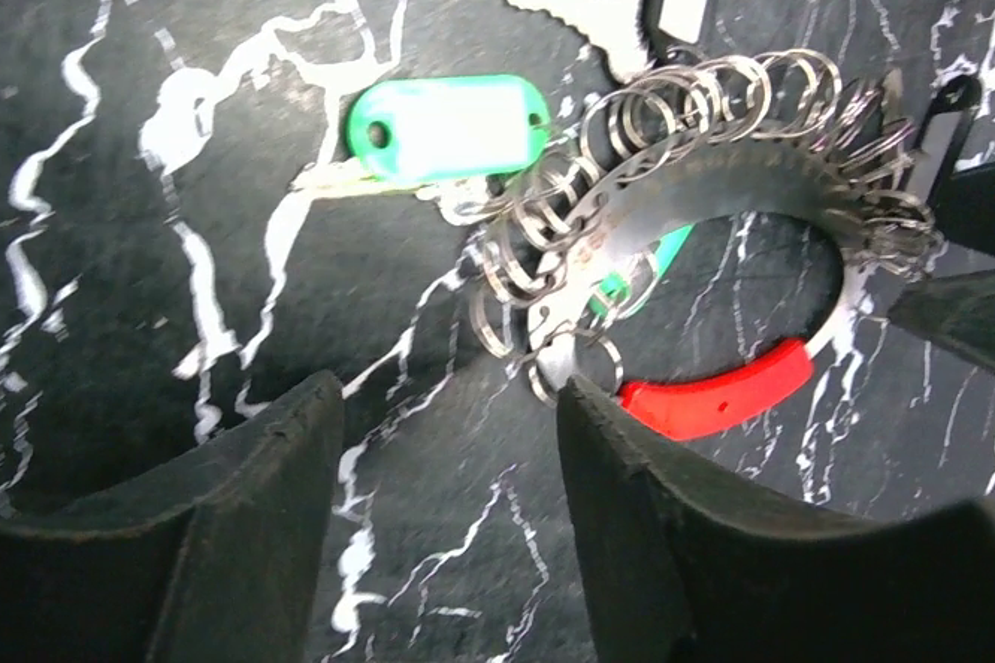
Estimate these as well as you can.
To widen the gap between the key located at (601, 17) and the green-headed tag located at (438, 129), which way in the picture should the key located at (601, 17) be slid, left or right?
Right.
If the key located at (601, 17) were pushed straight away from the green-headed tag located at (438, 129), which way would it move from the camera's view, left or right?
Right.
